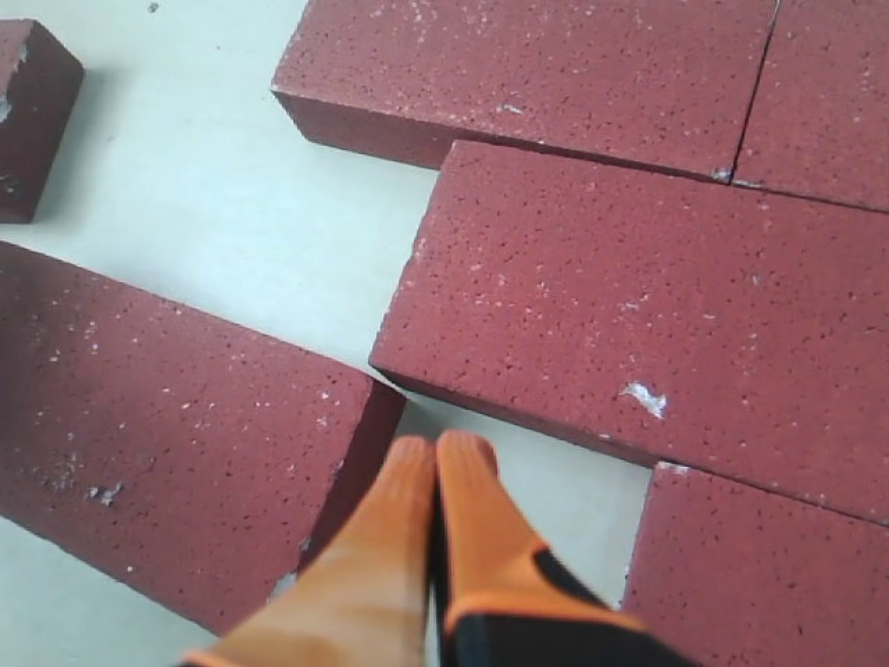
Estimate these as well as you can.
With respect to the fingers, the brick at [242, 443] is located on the left.
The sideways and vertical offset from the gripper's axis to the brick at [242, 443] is 0.085 meters left and 0.089 meters down.
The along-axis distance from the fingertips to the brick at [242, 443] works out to 0.159 meters.
